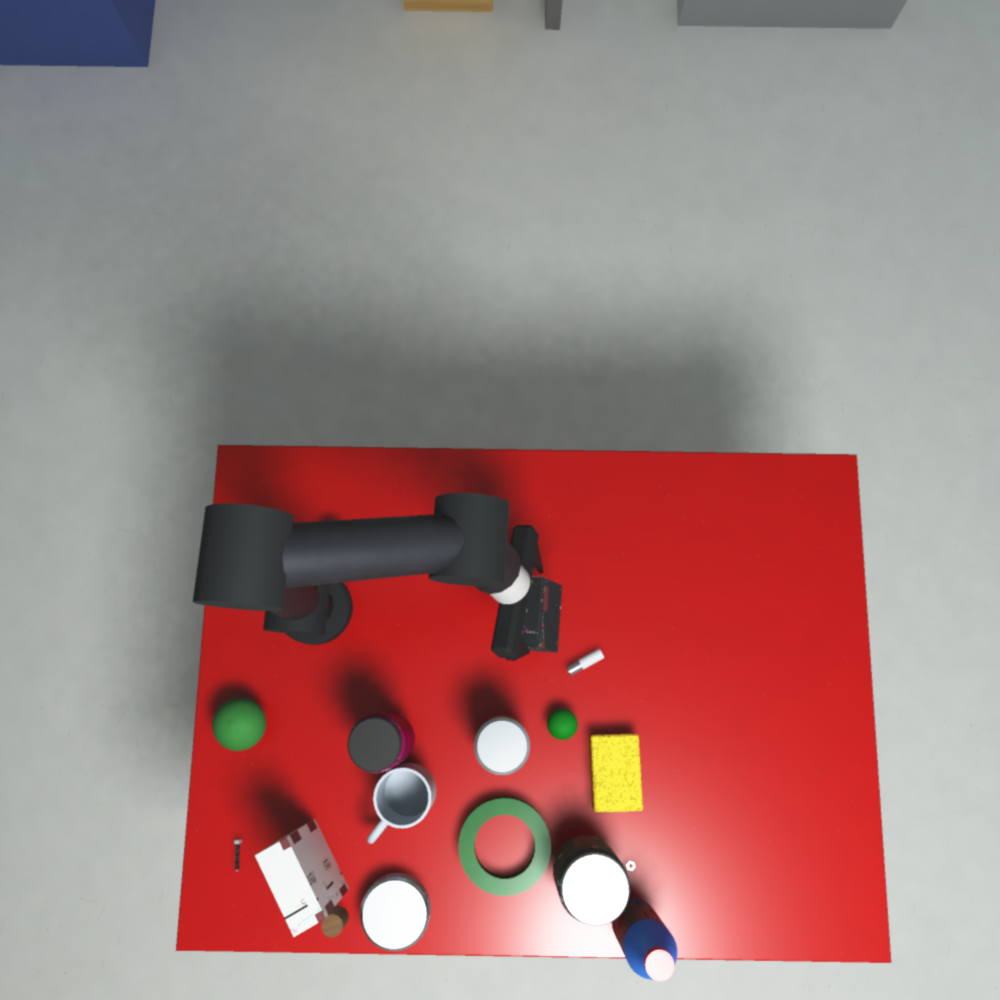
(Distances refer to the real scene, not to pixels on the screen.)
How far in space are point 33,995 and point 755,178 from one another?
7.755 ft

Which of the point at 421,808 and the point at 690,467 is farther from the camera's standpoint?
the point at 690,467

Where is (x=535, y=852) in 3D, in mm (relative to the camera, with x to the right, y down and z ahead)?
(44, 439, 1150)

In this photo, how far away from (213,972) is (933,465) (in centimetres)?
186.0

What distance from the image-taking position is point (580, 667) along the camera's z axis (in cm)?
120.8

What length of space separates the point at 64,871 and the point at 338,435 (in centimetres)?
106.2

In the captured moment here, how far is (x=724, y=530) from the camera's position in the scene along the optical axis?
1.260m

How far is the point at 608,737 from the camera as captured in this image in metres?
1.168

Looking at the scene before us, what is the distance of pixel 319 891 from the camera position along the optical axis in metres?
1.035

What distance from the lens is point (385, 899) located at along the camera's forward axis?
1128mm

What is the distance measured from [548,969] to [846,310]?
1575 mm

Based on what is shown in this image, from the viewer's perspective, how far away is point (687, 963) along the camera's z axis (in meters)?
1.845

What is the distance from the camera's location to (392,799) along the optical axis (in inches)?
46.54

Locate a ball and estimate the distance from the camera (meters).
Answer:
(562, 724), 1.167 meters

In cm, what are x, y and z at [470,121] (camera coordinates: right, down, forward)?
(-7.2, -92.0, 224.2)

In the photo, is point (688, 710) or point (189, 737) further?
point (189, 737)

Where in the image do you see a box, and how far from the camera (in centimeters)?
(542,615), 105.2 centimeters

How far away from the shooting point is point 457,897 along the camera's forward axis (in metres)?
1.161

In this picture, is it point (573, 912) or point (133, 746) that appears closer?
point (573, 912)
